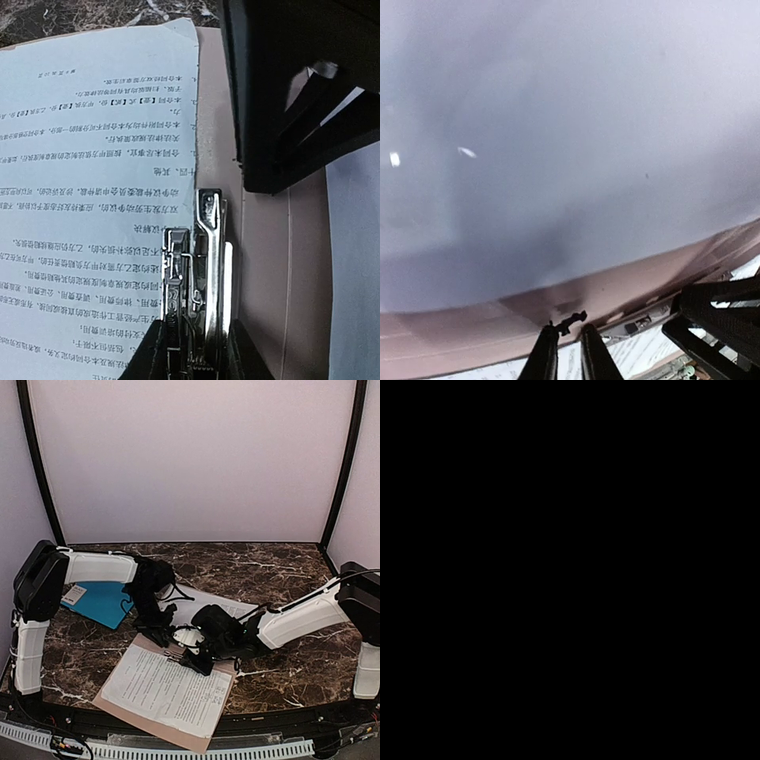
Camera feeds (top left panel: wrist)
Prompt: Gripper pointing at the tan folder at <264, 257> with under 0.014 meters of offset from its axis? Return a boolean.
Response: false

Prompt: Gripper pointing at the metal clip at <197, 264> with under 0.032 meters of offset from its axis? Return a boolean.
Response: true

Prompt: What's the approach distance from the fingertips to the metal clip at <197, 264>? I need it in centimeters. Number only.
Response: 1.9

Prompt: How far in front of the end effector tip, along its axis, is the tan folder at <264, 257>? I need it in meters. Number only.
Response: 0.025

